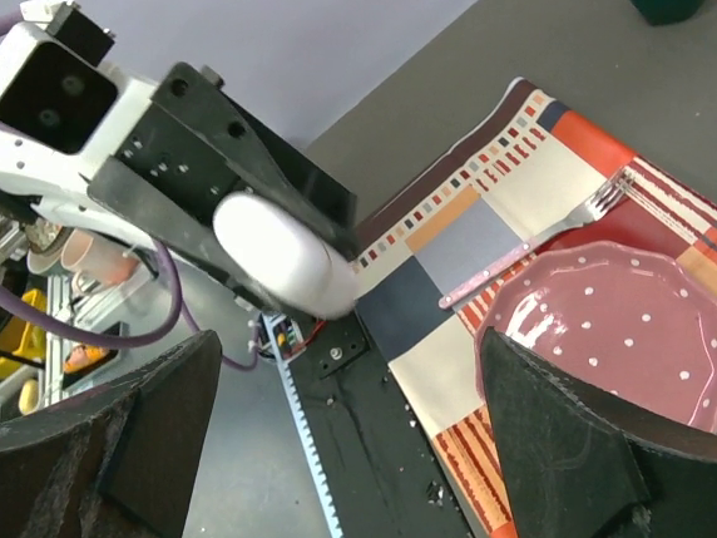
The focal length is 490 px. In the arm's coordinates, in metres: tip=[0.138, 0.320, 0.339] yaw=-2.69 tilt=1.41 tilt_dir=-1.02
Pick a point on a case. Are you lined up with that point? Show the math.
Case: at (282, 252)
Going straight down, the gripper lands at: (557, 471)
Offset right in the image ≈ -0.016 m
Offset up in the image ≈ 0.028 m
Image right, in the arm's axes = (cos(yaw), sin(yaw)) = (cos(-2.69), sin(-2.69)) = (-0.900, -0.436)
Image up, in the arm's axes = (-sin(yaw), cos(yaw)) = (0.436, -0.900)
Move = offset right × image right + offset up × image up = -0.016 × (-0.900, -0.436) + 0.028 × (0.436, -0.900) = (0.027, -0.018) m
New position = tip + move = (0.138, 0.320) + (0.027, -0.018) = (0.165, 0.302) m
Distance to move = √(0.027² + (-0.018)²) = 0.032 m
Lined up (within 0.02 m)? 0.032 ≥ 0.02, so no
